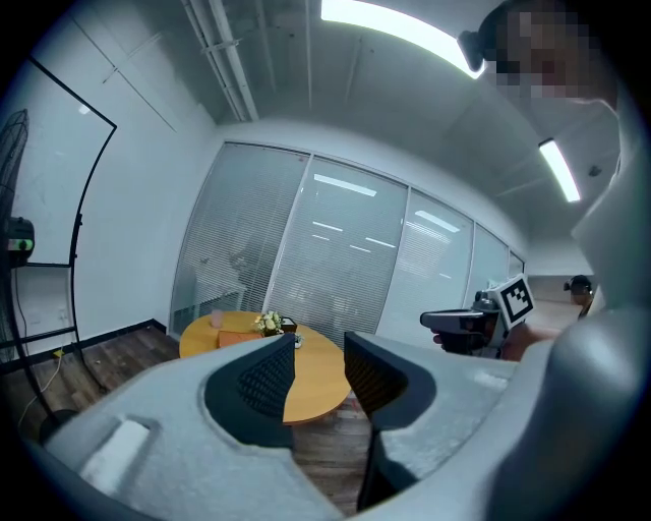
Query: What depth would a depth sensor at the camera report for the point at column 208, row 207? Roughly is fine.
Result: Maybe 1.4 m.
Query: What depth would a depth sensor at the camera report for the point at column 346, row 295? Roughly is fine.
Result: Maybe 1.4 m.
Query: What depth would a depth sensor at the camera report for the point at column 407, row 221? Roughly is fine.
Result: Maybe 1.5 m.
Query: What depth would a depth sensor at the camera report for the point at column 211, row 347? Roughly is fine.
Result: Maybe 0.6 m.
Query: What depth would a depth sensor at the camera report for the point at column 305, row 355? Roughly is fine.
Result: Maybe 0.8 m.
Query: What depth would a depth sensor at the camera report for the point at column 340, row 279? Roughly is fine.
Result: Maybe 1.4 m.
